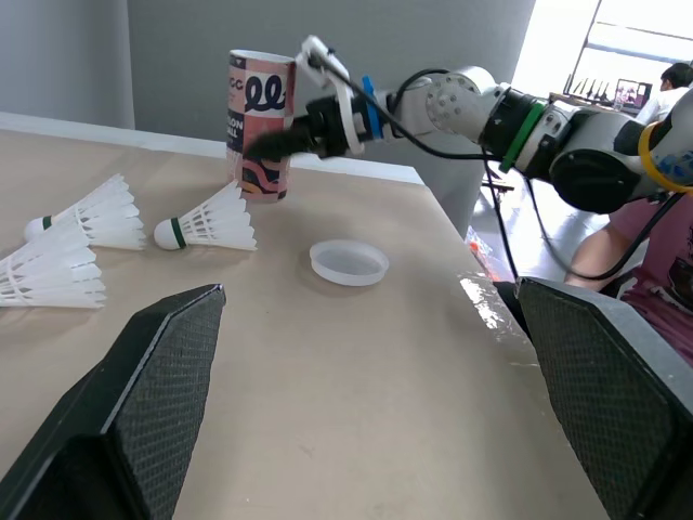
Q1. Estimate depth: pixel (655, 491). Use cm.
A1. 6.0 centimetres

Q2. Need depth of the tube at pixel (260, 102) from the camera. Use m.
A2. 0.437 metres

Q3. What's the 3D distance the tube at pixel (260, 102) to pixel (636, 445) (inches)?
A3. 17.3 inches

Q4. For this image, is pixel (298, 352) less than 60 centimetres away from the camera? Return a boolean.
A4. true

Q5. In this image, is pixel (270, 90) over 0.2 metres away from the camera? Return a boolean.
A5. true

